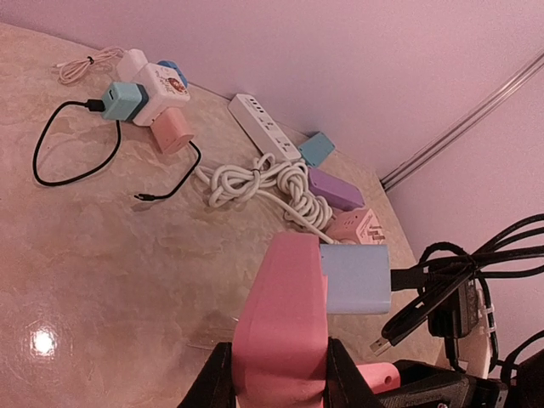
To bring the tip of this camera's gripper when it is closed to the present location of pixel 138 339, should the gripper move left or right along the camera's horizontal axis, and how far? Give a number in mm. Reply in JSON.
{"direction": "left", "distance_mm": 116}

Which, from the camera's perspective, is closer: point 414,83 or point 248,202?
point 248,202

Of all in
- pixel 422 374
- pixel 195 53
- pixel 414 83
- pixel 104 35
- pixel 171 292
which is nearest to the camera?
pixel 422 374

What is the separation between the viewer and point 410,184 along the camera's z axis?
83.9 cm

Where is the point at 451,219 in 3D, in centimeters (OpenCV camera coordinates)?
(48.3, 4.1, 71.4)

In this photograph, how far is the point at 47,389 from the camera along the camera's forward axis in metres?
0.147

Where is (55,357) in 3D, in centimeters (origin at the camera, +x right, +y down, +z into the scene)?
(-16.6, 11.7, 16.7)

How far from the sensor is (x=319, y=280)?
122 mm

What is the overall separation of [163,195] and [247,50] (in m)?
0.295

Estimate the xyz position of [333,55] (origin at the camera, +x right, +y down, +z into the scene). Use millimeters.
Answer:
(112, -274, 500)

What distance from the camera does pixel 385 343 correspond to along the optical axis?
0.162 meters

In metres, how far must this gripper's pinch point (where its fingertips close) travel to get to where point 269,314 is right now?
0.014

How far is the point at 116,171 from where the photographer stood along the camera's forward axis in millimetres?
300

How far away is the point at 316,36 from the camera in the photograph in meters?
0.459

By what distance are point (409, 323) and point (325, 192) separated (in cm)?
36.4

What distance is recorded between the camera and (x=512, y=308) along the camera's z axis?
52.3 cm

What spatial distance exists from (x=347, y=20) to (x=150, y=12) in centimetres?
32.3

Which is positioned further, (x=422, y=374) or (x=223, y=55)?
(x=223, y=55)

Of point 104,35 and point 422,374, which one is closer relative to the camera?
point 422,374

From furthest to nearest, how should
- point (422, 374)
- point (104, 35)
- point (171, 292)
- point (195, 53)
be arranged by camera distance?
point (195, 53)
point (104, 35)
point (171, 292)
point (422, 374)

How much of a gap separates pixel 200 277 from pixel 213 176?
0.117 m

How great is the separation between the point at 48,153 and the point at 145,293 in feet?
0.589

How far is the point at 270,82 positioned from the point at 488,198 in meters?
0.612

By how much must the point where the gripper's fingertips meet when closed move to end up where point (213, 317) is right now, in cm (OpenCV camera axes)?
(-6.0, 6.2, 18.8)

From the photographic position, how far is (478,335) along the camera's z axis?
0.529ft

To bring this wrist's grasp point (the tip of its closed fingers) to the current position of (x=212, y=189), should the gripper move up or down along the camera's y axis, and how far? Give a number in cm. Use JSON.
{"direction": "up", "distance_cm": 6.8}

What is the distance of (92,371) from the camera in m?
0.180
